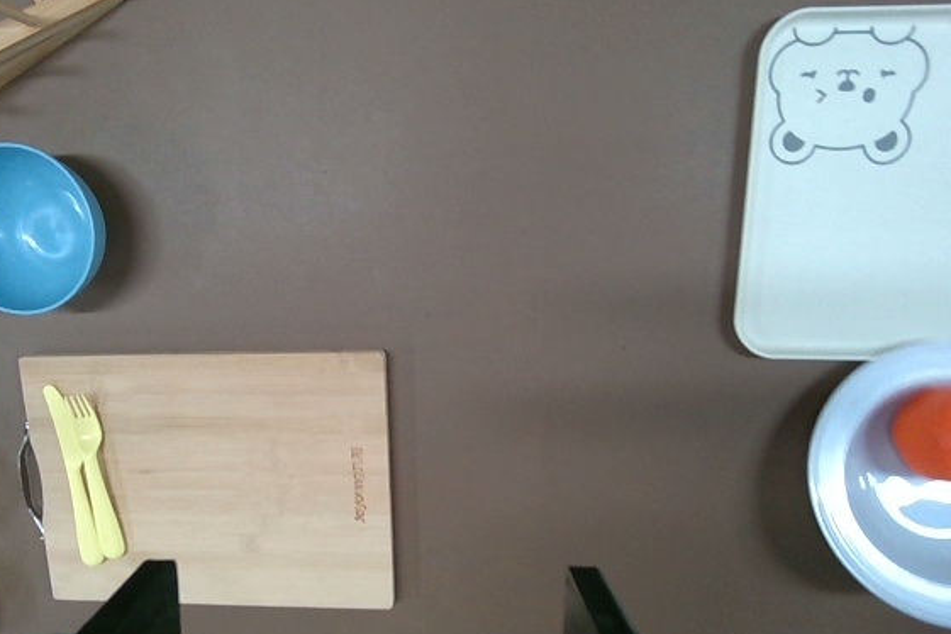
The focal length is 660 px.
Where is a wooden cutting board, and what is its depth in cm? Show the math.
Pixel: (244, 461)
Edge pixels: (43, 484), (389, 479)
Size in the image = √((389 - 43)² + (484 - 479)²) = 346 px
True size ≈ 32.2 cm
Depth = focal length · true size / size in the image = 660 · 32.2 / 346 = 61.4 cm
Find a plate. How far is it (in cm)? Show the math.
Pixel: (885, 516)
Edge pixels: (879, 356), (879, 597)
Size in the image = 597 - 356 = 241 px
True size ≈ 20.4 cm
Depth = focal length · true size / size in the image = 660 · 20.4 / 241 = 55.9 cm
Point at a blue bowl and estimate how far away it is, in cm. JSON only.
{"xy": [22, 236], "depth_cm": 55.7}
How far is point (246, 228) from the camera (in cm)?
55.7
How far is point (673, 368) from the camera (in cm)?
55.2
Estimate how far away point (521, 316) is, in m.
0.55
